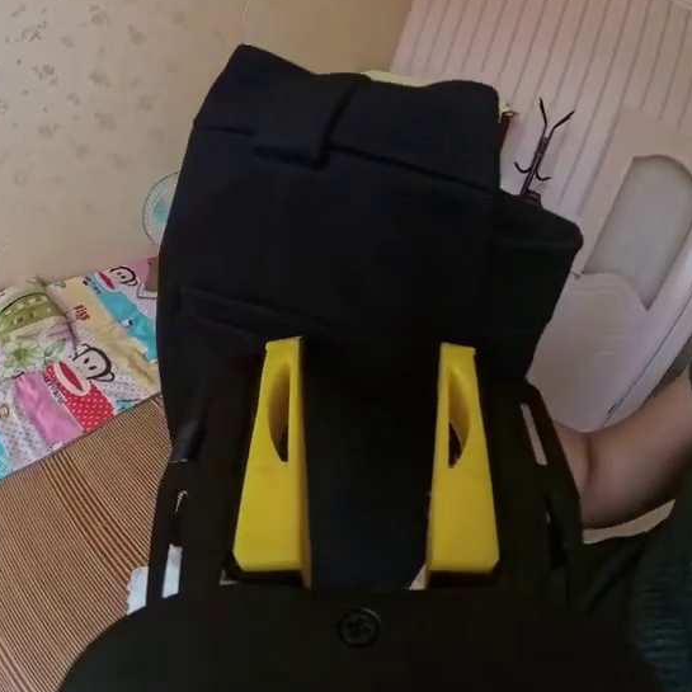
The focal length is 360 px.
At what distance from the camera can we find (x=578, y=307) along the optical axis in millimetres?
2350

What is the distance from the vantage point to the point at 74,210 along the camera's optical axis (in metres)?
1.17

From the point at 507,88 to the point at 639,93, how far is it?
0.92m

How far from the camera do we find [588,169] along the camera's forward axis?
192.0 cm

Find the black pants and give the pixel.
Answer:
(358,235)

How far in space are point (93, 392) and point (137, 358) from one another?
20.4 cm

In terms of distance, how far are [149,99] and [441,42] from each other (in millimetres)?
1963

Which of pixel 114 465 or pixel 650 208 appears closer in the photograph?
pixel 114 465

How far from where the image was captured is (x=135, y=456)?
2.731ft

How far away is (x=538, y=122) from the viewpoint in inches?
75.51

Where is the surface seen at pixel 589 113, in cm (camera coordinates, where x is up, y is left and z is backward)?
(155.5, -157.3, -171.8)

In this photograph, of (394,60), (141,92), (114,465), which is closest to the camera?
(114,465)

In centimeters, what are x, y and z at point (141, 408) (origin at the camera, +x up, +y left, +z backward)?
(-17.8, 60.0, -95.3)

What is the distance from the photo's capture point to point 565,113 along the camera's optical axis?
1.80 meters

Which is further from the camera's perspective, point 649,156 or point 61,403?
point 649,156

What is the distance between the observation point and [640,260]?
6.576 feet

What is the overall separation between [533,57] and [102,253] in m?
2.76

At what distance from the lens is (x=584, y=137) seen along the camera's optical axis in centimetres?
182.0
